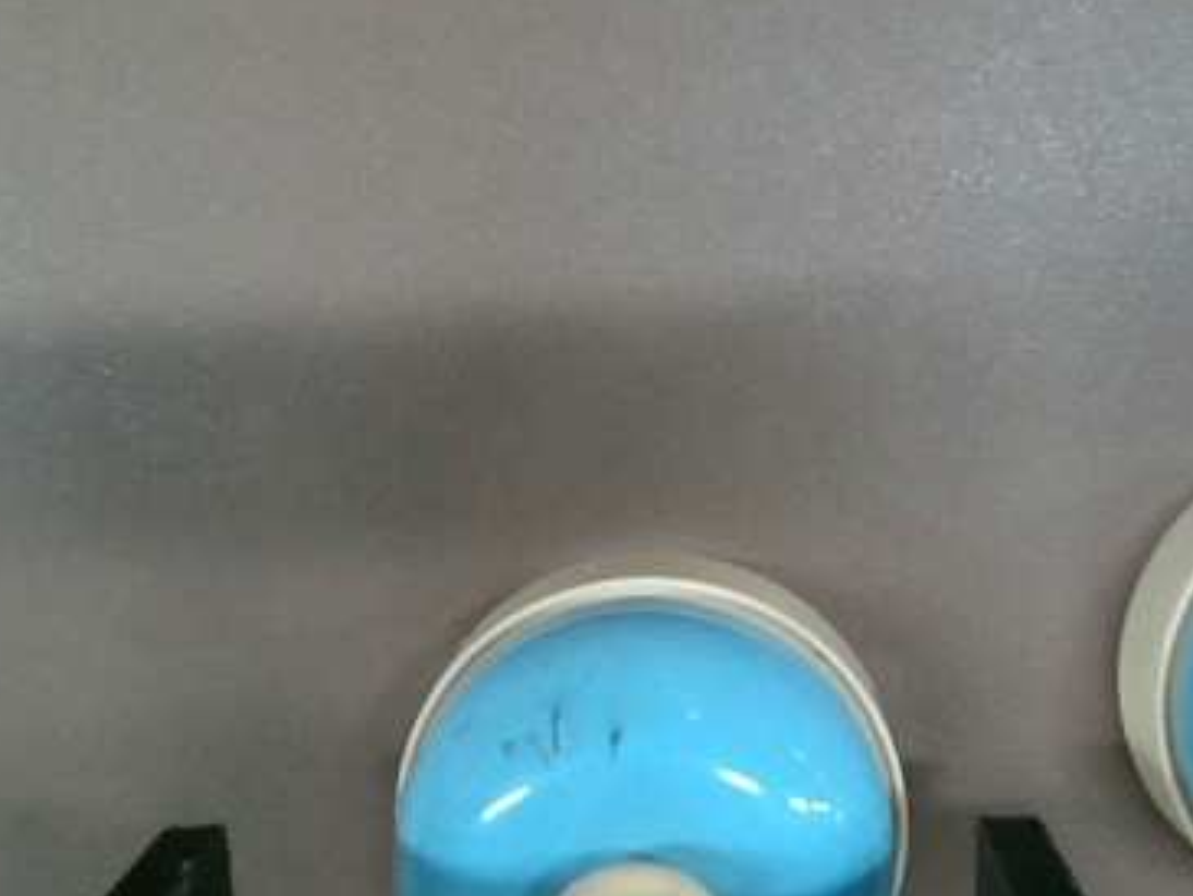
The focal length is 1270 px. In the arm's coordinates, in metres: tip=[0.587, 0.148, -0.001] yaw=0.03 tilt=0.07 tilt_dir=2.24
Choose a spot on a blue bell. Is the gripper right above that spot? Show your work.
Blue bell: pixel (652, 851)
Where the gripper would land: (604, 845)
Gap right in the picture ≈ 0.009 m
Gap up in the picture ≈ 0.017 m
Picture right, in the arm's axes = (cos(yaw), sin(yaw)) = (cos(0.03), sin(0.03)) = (1.000, 0.030)
Picture up, in the arm's axes = (-sin(yaw), cos(yaw)) = (-0.030, 1.000)
Move = gap right × picture right + gap up × picture up = 0.009 × (1.000, 0.030) + 0.017 × (-0.030, 1.000) = (0.008, 0.017) m
Target = tip + move = (0.587, 0.148) + (0.008, 0.017) = (0.595, 0.165) m
Distance to move = √(0.008² + 0.017²) = 0.019 m
Lined up (within 0.02 m)? 0.019 < 0.02, so yes
